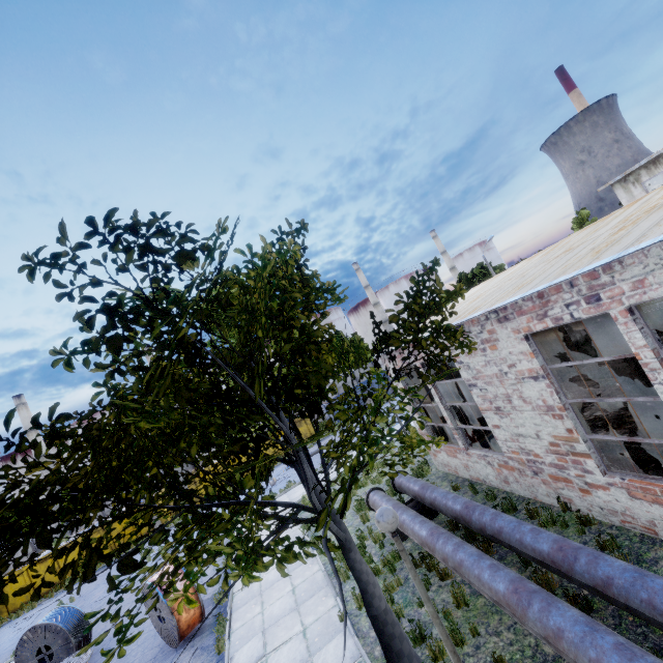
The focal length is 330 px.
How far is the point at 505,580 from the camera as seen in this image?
5.18m

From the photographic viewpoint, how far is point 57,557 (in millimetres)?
3109

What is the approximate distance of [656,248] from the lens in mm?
4391

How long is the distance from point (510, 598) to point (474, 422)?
9.25 m

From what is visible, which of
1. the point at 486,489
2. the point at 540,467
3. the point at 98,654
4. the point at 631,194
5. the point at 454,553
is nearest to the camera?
the point at 454,553

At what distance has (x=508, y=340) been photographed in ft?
23.8

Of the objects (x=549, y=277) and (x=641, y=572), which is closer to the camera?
(x=641, y=572)

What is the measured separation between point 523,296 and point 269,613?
10741 millimetres

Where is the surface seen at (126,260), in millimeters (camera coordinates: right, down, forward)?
(-1803, -625, 2922)

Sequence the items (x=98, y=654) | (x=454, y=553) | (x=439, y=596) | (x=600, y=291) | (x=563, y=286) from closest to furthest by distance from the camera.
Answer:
(x=600, y=291), (x=563, y=286), (x=454, y=553), (x=439, y=596), (x=98, y=654)

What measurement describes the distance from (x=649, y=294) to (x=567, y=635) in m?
4.58

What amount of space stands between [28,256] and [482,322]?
781 centimetres

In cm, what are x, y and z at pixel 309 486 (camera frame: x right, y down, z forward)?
(-31, 217, 465)

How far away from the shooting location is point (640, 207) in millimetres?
7375

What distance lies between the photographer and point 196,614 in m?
10.2

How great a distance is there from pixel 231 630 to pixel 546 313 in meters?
11.8

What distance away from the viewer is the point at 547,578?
5.93 meters

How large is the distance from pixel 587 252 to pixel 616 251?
1500mm

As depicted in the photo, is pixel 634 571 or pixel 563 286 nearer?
pixel 634 571

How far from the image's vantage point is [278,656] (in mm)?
7789

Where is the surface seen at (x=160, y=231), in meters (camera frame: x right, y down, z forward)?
(-1.56, -0.91, 3.01)

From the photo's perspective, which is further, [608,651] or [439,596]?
[439,596]

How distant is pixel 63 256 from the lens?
2.82 metres
